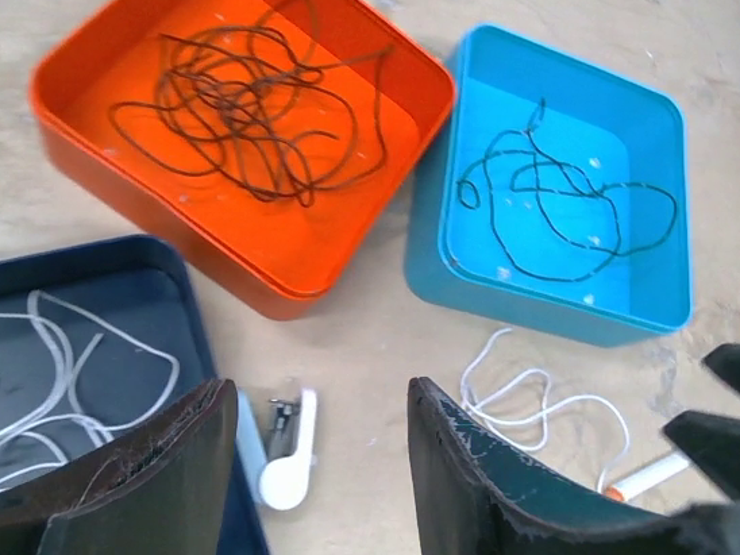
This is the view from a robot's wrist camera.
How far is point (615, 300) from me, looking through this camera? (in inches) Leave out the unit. 17.3
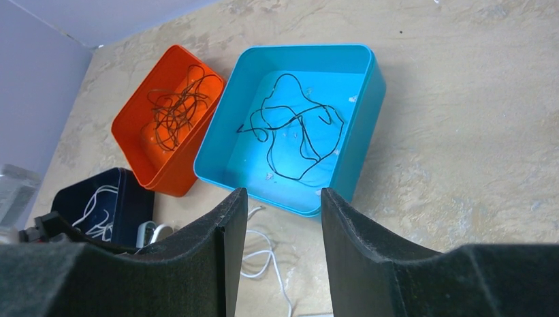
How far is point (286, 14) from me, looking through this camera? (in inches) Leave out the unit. 18.2
